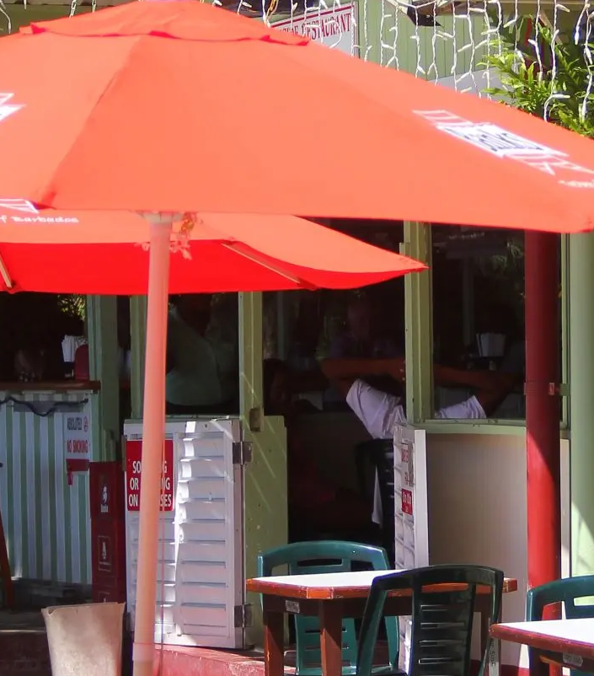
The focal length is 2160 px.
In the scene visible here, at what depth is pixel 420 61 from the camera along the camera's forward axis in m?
9.56

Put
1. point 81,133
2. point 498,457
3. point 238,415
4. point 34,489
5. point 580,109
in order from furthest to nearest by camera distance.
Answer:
point 34,489 > point 238,415 > point 498,457 > point 580,109 > point 81,133

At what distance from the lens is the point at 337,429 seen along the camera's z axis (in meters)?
12.9

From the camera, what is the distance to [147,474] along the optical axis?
4.80 meters

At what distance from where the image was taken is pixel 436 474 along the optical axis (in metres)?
10.4

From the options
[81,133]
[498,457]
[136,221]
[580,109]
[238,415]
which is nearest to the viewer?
[81,133]

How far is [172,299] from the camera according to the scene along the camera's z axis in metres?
12.7

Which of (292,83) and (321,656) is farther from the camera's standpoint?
(321,656)

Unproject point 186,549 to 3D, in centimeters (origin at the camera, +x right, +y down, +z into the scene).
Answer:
(-58, 112, 1139)

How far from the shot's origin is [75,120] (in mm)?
3904

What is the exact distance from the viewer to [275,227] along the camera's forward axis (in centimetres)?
619

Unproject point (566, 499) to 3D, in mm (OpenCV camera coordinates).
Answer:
(1152, 689, 9174)

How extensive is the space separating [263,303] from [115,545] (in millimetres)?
1976

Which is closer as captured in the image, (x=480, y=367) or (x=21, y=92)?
(x=21, y=92)

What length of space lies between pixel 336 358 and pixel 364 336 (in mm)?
191

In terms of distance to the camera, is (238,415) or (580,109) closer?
(580,109)

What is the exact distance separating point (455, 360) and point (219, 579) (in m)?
1.76

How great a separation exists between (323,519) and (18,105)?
8412 mm

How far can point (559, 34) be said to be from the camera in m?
8.28

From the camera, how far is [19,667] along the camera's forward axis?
1210 cm

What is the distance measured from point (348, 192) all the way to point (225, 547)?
7491 mm

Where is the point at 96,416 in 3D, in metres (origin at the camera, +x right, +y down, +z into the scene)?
(-1.26, 0.50, 13.61)

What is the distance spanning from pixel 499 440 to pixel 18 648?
3.67 meters
